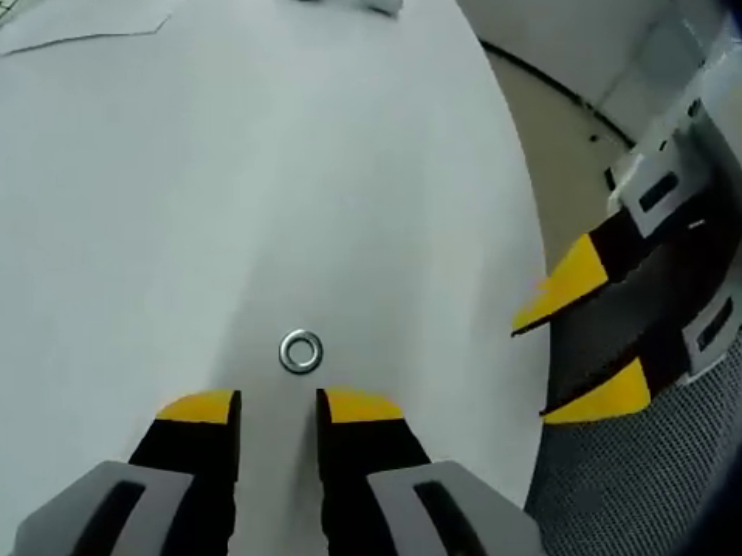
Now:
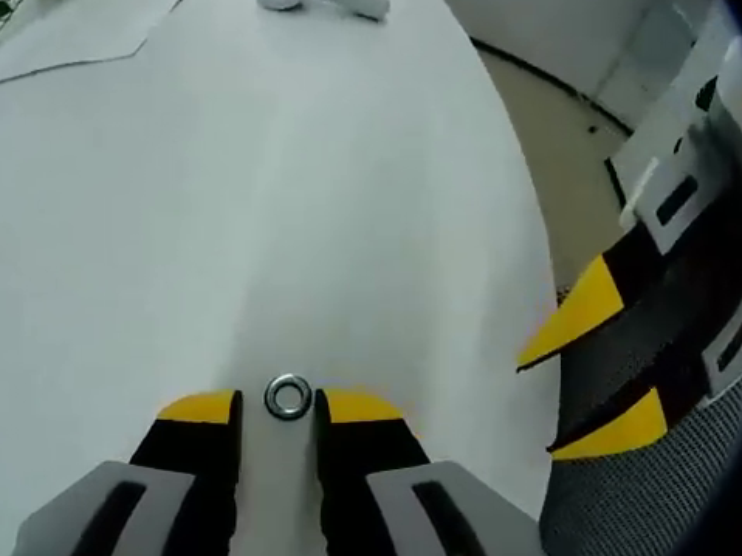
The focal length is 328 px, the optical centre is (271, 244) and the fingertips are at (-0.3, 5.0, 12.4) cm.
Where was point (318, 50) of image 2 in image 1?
[333, 39]
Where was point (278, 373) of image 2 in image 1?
[290, 331]
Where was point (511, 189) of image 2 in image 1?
[510, 188]
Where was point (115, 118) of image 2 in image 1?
[135, 90]
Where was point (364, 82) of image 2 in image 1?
[377, 73]
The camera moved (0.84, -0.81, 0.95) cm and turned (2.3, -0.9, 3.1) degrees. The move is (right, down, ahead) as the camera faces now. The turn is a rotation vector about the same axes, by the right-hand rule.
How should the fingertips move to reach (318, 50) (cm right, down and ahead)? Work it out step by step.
Same point in image 1: (333, 39)
Lens distortion: too large to triangulate
Depth by eye ≈ 23.0 cm
Right of the camera ≈ 3.8 cm
Down from the camera ≈ -15.7 cm
Offset = (right, down, depth) - fingertips = (3.8, -15.7, 23.0) - (-0.3, 5.0, 12.4) = (4.1, -20.7, 10.6) cm
Between the fingers? no
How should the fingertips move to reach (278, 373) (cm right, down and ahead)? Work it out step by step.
Same point in image 1: (290, 331)
Lens distortion: too large to triangulate
Depth by eye ≈ 13.2 cm
Right of the camera ≈ 0.3 cm
Down from the camera ≈ 5.5 cm
Offset = (right, down, depth) - fingertips = (0.3, 5.5, 13.2) - (-0.3, 5.0, 12.4) = (0.6, 0.5, 0.8) cm
Between the fingers? maybe
